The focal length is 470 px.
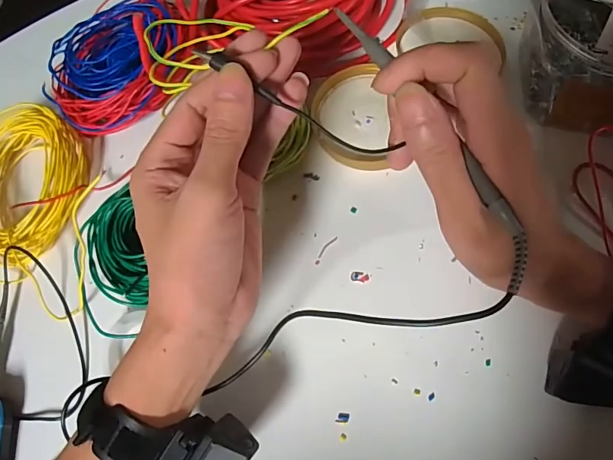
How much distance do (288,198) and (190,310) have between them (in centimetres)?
14.2

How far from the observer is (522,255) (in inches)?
7.54

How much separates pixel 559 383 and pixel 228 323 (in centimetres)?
18.9

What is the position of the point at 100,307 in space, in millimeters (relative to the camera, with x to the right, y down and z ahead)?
(-159, 56, 331)

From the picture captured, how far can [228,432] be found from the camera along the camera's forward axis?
0.781ft

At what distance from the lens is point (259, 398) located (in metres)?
0.292

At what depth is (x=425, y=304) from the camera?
0.293 m

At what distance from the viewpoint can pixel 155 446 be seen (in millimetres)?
225

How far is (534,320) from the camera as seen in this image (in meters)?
0.272

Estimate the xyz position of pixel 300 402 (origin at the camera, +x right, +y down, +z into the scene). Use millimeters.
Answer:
(-4, 111, 286)

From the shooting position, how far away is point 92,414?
8.46 inches

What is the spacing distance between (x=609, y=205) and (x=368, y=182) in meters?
0.179

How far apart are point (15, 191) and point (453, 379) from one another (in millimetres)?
416

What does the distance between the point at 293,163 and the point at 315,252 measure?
0.217ft

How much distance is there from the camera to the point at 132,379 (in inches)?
8.41

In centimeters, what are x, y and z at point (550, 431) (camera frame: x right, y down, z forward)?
(15.7, 12.3, 24.7)

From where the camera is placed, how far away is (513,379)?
26.3 centimetres

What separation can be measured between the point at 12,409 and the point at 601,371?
43.7 cm
